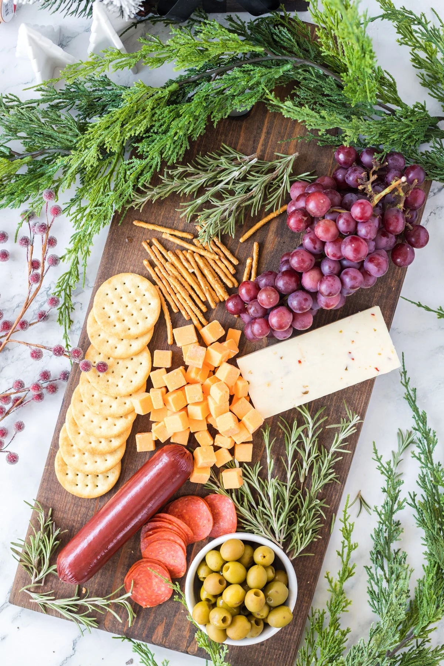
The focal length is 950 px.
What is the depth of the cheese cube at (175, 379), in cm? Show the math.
Opposite edges: (164, 381), (185, 370)
Real size ≈ 2.2 cm
Size in pixels = √((185 − 164)² + (381 − 370)²) = 24 px
Depth = focal length × real size / size in pixels = 950 × 2.2 / 24 = 87.1 cm
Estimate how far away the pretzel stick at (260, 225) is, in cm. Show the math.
Opposite edges: (239, 240), (287, 205)
Real size ≈ 5.6 cm
Size in pixels = √((287 − 239)² + (240 − 205)²) = 59 px
Depth = focal length × real size / size in pixels = 950 × 5.6 / 59 = 90.2 cm
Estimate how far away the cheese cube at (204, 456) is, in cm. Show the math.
Opposite edges: (193, 456), (215, 456)
Real size ≈ 2.1 cm
Size in pixels = 215 − 193 = 22 px
Depth = focal length × real size / size in pixels = 950 × 2.1 / 22 = 90.7 cm
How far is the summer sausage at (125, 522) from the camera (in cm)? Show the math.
Opposite edges: (187, 450), (60, 579)
Real size ≈ 16.5 cm
Size in pixels = √((187 − 60)² + (579 − 450)²) = 181 px
Depth = focal length × real size / size in pixels = 950 × 16.5 / 181 = 86.6 cm
